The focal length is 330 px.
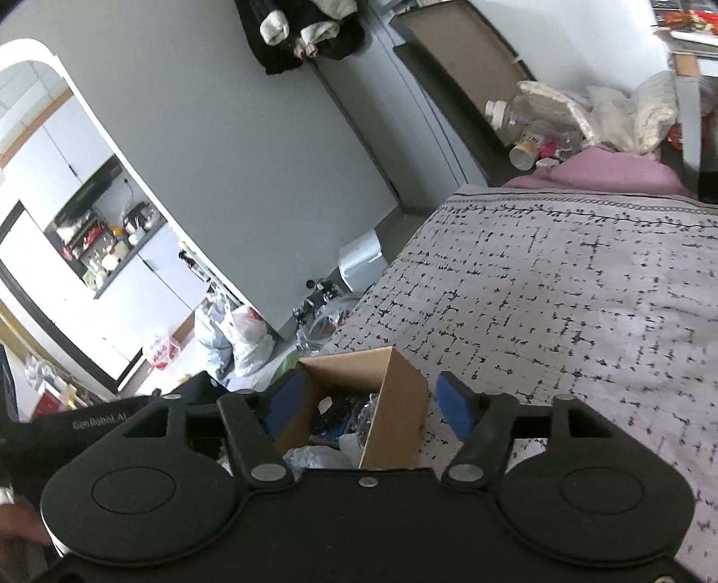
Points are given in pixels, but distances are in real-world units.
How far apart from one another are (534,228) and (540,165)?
0.272 metres

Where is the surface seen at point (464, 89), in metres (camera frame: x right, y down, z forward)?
(0.211, -0.454, 0.618)

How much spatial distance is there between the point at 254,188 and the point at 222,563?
1419mm

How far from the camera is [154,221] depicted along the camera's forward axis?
205.3 cm

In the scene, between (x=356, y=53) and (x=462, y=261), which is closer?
(x=462, y=261)

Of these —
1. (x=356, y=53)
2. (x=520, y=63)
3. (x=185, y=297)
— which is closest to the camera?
(x=520, y=63)

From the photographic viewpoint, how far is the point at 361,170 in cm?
157.3

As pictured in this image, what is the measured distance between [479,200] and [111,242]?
2.657m

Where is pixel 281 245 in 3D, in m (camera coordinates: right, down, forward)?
(-0.378, -0.218, 1.419)

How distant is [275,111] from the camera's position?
1.248m

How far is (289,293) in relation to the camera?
1489 mm

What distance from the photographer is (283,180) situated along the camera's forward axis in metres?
1.356

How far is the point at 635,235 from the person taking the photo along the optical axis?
0.346 m

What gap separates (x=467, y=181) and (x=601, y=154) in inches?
33.85

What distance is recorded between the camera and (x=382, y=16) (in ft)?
2.862

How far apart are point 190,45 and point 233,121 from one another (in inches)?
16.26

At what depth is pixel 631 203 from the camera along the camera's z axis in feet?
1.220

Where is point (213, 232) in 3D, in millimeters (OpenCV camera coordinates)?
(-621, -252, 1231)

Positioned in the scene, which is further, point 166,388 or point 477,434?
point 166,388

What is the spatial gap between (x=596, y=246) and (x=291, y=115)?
52.65 inches

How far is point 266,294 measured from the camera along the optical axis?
1427 millimetres

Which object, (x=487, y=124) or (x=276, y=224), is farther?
(x=276, y=224)

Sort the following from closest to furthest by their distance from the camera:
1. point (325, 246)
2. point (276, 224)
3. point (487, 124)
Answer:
point (487, 124), point (276, 224), point (325, 246)
